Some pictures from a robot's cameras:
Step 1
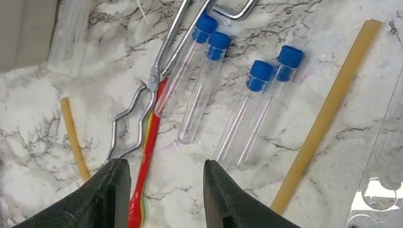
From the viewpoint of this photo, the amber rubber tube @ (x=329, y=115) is 0.214 metres away.
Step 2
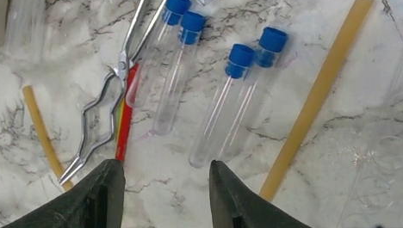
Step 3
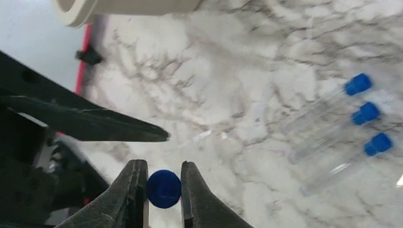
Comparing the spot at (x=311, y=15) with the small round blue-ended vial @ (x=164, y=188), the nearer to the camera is the small round blue-ended vial @ (x=164, y=188).
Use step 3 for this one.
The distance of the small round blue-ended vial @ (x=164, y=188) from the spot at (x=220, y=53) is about 0.270 metres.
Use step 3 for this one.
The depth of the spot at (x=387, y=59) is 0.273 metres.
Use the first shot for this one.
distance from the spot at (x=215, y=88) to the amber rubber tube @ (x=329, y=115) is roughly 0.079 metres
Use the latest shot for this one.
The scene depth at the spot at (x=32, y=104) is 0.186 metres.
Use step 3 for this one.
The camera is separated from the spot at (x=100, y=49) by 0.553 metres.
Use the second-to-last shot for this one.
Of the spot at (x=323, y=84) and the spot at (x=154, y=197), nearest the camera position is the spot at (x=323, y=84).
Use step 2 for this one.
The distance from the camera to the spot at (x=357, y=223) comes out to 0.200 metres.
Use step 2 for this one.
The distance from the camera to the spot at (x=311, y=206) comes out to 0.212 metres.
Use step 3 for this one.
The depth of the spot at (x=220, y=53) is 0.384 metres.
